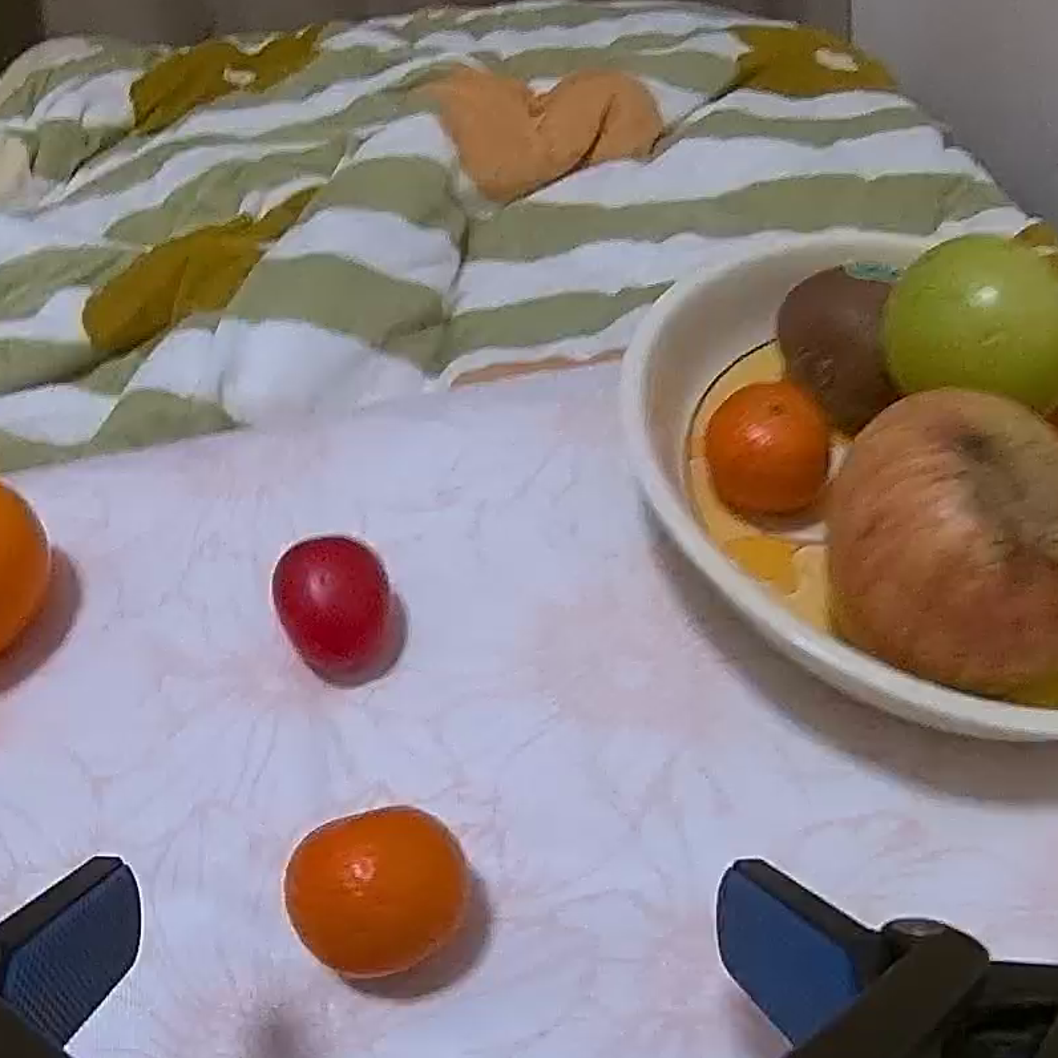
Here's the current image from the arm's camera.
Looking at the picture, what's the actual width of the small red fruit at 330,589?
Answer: Around 1.1 inches, I'd say.
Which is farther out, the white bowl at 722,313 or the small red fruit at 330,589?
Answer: I'd go with the white bowl.
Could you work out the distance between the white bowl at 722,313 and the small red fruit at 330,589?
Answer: I'd say 6.2 inches.
